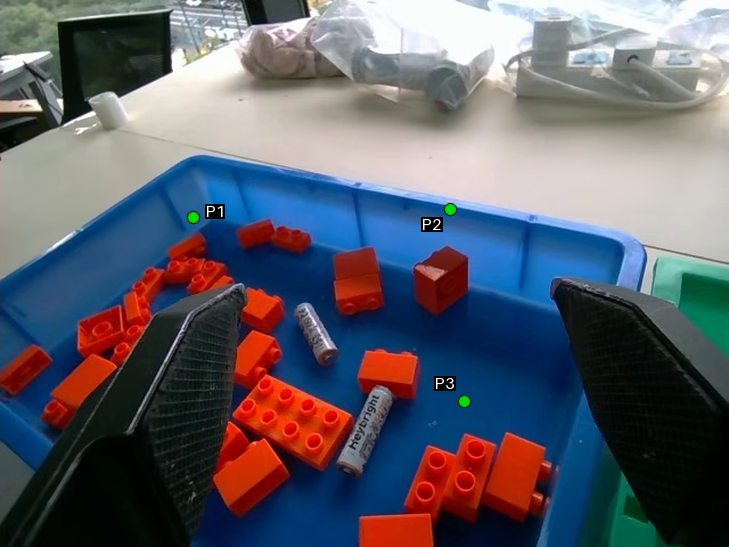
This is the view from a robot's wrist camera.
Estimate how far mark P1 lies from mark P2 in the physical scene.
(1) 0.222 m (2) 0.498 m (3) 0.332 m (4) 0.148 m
1

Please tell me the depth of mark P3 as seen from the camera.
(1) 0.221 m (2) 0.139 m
1

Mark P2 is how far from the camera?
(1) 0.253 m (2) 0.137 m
1

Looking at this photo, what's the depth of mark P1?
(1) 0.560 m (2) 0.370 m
2

